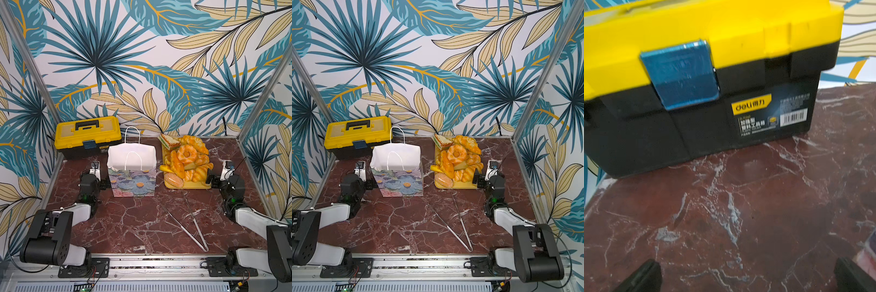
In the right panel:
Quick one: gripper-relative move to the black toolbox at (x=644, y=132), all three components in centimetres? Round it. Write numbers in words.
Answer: Thirteen centimetres to the left / one centimetre up / sixteen centimetres forward.
